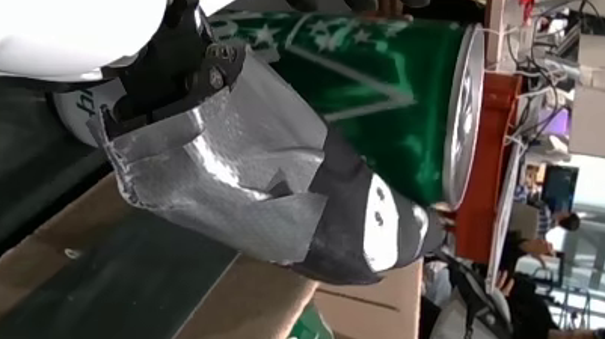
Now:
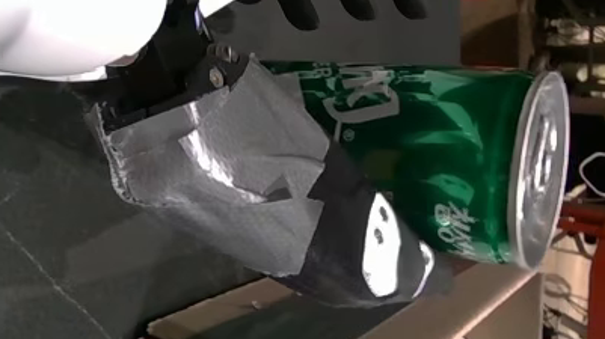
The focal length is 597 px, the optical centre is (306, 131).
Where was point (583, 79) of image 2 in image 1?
out of view
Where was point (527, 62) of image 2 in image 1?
out of view
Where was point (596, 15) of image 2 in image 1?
out of view
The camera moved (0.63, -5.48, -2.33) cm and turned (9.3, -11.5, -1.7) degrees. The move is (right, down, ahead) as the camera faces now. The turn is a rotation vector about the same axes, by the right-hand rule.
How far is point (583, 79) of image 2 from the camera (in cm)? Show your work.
Match in image 1: out of view, so can't triangulate
Depth: about 284.1 cm
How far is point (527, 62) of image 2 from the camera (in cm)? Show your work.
Match in image 1: out of view, so can't triangulate
Depth: about 293.8 cm
